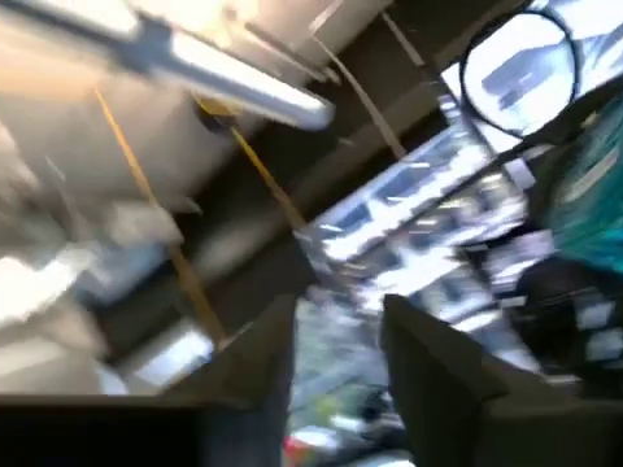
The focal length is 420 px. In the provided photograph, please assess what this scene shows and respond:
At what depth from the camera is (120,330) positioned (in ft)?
11.128

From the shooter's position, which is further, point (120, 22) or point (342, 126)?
point (342, 126)

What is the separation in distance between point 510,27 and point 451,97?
521 millimetres

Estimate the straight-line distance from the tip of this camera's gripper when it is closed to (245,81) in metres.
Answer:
1.566

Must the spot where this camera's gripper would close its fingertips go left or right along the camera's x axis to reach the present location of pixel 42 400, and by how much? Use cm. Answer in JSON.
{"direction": "left", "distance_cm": 2.9}

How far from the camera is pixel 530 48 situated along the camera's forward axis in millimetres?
2598

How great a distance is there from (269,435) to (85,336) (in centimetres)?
354.1

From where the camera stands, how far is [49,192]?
7.801 ft

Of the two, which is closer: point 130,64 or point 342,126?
point 130,64

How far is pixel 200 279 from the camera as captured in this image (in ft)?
11.077

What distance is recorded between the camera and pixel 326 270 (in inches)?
123.77

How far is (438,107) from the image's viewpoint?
278.2 cm

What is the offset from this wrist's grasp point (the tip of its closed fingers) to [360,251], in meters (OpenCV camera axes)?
(0.350, 0.111, 3.024)

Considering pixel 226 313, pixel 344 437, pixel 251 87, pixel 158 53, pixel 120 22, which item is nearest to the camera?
pixel 120 22

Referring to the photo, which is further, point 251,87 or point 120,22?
point 251,87

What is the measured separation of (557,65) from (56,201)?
3109 millimetres

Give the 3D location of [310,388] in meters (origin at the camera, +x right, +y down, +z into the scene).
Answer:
(-0.008, 1.224, 3.298)

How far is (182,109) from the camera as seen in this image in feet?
8.069

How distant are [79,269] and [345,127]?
207.9 cm

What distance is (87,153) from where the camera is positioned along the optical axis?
7.584 ft

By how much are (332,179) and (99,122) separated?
1541 millimetres

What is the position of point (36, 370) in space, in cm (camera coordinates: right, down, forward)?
(-179.5, 89.5, 265.7)

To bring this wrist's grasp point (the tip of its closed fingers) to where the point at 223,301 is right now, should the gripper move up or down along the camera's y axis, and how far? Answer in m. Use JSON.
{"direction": "down", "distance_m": 0.526}

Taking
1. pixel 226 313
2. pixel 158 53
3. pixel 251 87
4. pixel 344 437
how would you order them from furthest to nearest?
pixel 226 313 → pixel 344 437 → pixel 251 87 → pixel 158 53

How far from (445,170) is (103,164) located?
2.197 meters

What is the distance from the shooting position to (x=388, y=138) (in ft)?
9.452

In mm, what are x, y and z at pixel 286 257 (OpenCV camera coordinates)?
(-195, 183, 3184)
